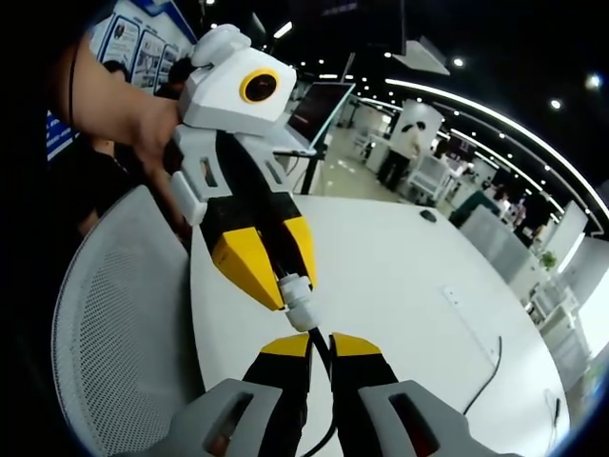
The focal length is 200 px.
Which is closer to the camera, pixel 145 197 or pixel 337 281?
pixel 145 197

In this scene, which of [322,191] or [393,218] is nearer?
[393,218]

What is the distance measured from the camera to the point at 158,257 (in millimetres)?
246

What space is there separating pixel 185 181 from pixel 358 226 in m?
0.54

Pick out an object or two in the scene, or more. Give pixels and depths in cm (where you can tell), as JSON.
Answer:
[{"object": "gland", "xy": [295, 295], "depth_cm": 10.6}, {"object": "grey mesh chair", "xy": [115, 323]}, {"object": "thin black cable", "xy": [321, 353]}]

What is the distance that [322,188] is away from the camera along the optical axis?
8.584 ft

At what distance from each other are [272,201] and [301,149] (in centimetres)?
48.2

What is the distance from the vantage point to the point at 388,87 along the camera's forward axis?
13.682 ft

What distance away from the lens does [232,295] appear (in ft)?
1.00

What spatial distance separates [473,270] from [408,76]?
16.298ft

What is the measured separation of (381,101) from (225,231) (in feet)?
21.75

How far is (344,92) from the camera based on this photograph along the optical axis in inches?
17.82

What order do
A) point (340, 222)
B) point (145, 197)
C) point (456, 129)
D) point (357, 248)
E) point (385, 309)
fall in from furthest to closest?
point (456, 129), point (340, 222), point (357, 248), point (385, 309), point (145, 197)

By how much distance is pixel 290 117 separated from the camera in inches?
28.99

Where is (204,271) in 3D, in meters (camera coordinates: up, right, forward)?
(-0.063, -0.196, 0.319)

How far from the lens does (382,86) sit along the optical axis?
4.26 meters

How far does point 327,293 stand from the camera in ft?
1.21

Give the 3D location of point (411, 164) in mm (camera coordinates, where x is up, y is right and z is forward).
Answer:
(1242, 1675, 3008)
